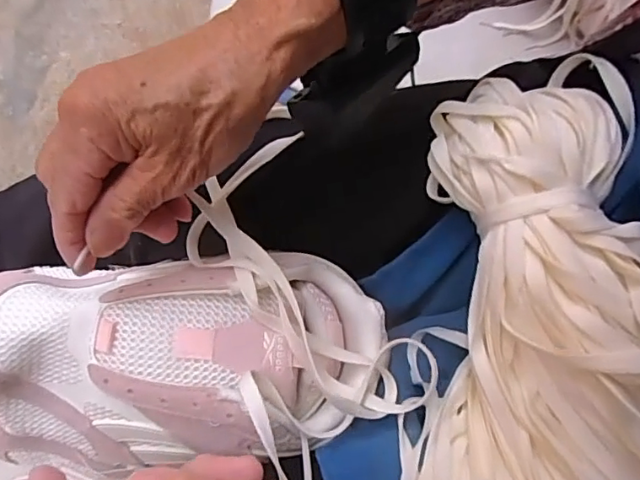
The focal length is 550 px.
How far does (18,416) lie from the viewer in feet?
0.929

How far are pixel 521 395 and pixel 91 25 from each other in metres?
0.831

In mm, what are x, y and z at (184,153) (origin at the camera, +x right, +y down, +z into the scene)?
(-54, -34, 212)

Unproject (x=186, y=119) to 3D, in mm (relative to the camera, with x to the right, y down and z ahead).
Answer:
(-51, -46, 206)

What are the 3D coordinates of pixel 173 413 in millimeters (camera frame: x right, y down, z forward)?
(-75, 88, 269)

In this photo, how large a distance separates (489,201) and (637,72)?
0.579 ft

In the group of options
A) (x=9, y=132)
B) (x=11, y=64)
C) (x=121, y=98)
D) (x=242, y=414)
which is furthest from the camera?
(x=11, y=64)

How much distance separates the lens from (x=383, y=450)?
290 mm

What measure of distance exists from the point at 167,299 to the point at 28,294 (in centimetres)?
7.4

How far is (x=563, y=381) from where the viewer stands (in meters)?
0.269

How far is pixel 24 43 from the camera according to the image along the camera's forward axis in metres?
0.795

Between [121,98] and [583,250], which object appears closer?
[121,98]

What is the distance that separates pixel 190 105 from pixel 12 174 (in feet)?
1.989

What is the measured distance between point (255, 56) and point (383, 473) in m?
0.210

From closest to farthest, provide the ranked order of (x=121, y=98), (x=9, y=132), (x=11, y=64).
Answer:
(x=121, y=98)
(x=9, y=132)
(x=11, y=64)

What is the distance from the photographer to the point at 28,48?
0.799 m

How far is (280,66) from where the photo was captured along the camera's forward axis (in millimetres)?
214

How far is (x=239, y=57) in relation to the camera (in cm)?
20.9

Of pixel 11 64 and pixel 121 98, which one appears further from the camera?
pixel 11 64

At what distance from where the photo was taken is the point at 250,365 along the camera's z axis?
280 millimetres

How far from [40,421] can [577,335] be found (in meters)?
0.277

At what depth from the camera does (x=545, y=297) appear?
263 millimetres

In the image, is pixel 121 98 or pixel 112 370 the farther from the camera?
pixel 112 370
